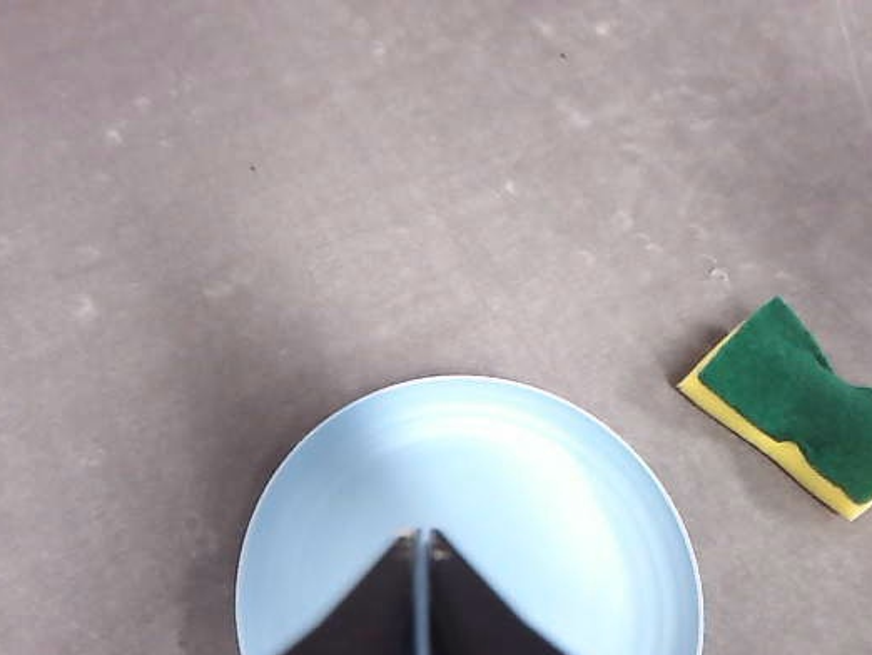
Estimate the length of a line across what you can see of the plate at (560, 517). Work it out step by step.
Actual size ≈ 20.3 cm
Edges: (250, 519), (691, 545)
Apparent size = √((691 - 250)² + (545 - 519)²) = 442 px
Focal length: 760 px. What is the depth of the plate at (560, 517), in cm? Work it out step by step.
Distance from the camera = focal length × actual size / apparent size = 760 × 20.3 / 442 = 34.9 cm
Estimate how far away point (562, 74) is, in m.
0.515
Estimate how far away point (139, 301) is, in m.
0.419
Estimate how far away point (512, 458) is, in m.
0.378
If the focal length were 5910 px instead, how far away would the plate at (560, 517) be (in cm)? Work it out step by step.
Distance from the camera = focal length × actual size / apparent size = 5910 × 20.3 / 442 = 271.4 cm
